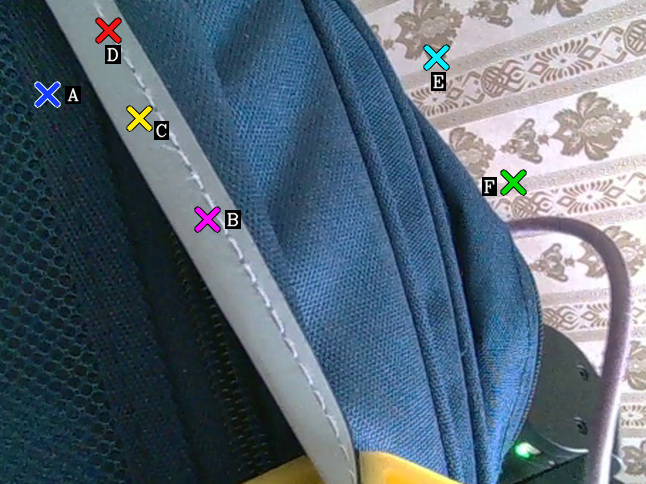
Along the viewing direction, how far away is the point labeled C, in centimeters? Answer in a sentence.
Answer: The distance between the lens and the point labeled C is 7.5 cm.
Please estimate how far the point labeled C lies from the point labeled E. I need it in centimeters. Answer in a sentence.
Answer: The estimated distance from the point labeled E to the point labeled C is 56.6 cm.
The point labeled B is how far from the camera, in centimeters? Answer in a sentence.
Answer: From where the picture was taken, the point labeled B is about 7.4 cm away.
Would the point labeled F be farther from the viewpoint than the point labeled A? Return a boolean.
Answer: true
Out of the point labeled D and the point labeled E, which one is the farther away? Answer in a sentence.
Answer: Of the two, the point labeled D and the point labeled E, the farther is the point labeled E.
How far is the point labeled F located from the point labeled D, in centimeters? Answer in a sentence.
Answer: Between the point labeled F and the point labeled D, the distance is 58.0 cm.
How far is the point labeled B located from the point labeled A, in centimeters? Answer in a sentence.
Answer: Going straight from the point labeled B to the point labeled A covers 4.3 cm.
